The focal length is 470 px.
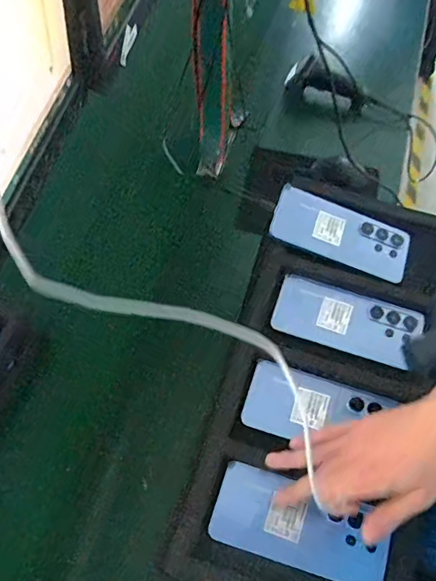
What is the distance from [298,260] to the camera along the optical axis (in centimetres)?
56.7

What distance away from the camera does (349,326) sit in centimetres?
53.3

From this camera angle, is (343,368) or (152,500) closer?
(343,368)

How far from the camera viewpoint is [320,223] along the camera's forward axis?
59.0 cm

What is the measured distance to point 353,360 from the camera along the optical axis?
0.52 meters

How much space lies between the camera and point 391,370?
0.51 meters

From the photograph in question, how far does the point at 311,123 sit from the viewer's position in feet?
3.60

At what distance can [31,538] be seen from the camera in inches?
23.66

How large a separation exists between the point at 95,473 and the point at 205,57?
0.69m

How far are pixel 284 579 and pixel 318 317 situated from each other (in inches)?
10.88

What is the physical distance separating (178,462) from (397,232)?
0.42 meters

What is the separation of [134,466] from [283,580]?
11.92 inches

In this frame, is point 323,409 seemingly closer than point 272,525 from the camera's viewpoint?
No

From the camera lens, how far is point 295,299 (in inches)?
21.71

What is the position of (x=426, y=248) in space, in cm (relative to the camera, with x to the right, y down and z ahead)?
(25.9, -4.4, 58.9)

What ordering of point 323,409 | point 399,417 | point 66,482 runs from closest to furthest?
point 399,417, point 323,409, point 66,482

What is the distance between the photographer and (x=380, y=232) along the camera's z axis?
586 millimetres

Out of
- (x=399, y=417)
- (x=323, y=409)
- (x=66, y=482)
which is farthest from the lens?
(x=66, y=482)

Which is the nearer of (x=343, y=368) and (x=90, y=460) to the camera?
(x=343, y=368)

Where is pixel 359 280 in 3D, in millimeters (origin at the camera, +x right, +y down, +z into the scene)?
(169, -4, 562)

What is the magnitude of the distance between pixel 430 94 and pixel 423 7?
61.8 centimetres

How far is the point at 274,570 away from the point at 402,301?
0.33 metres

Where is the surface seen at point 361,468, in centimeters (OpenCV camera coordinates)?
(12.3, 15.6, 38.1)
